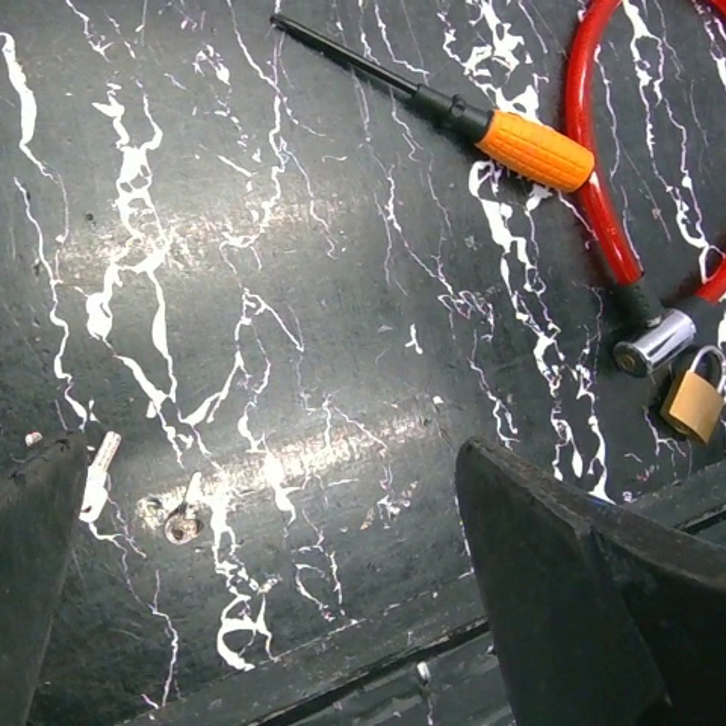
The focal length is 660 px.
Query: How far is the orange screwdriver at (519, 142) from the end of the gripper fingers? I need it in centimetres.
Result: 26.6 centimetres
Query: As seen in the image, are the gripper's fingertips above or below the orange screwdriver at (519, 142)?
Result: Below
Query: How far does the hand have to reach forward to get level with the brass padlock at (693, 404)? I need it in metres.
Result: 0.149 metres
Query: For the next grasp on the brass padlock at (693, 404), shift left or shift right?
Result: Right
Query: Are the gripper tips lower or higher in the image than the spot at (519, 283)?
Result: Lower
